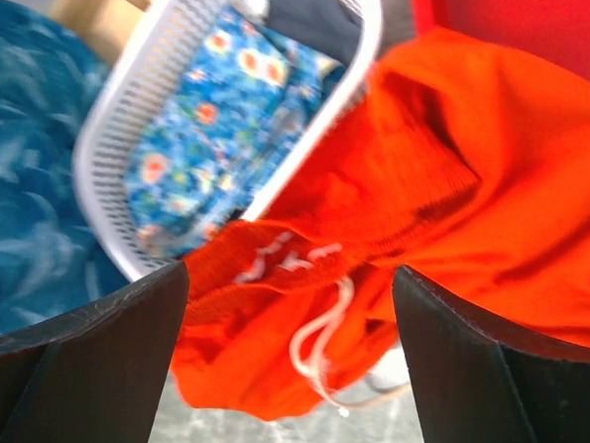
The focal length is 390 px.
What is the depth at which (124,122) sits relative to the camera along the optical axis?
1.505 feet

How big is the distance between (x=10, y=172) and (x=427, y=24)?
0.428 m

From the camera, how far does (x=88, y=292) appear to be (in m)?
0.418

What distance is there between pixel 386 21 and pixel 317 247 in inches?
9.05

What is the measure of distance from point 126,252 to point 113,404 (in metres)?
0.348

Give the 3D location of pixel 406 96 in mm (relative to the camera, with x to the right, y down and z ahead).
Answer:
(64, -71, 222)

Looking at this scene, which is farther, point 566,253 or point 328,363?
point 328,363

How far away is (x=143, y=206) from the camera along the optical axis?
1.369 ft

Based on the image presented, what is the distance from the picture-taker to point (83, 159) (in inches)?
17.67

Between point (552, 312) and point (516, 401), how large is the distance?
0.203m

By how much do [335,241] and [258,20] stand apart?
0.286 meters

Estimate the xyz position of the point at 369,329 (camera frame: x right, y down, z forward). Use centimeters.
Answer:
(6.0, 8.7, 31.2)

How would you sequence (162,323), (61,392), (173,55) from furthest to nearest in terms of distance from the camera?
(173,55) > (162,323) > (61,392)

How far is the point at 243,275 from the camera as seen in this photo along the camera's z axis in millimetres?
347

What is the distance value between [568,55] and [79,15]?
0.605 metres

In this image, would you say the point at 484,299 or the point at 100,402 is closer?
the point at 100,402

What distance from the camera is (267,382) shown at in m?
0.360

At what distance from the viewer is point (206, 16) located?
43.0 centimetres

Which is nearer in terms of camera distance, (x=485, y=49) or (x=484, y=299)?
(x=485, y=49)

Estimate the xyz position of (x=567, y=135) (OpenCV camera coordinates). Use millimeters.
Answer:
(162, -51, 227)

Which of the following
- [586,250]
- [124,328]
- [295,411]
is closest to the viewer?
[124,328]

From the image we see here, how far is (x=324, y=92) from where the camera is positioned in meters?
0.359

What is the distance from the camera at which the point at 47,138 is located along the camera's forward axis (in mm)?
446
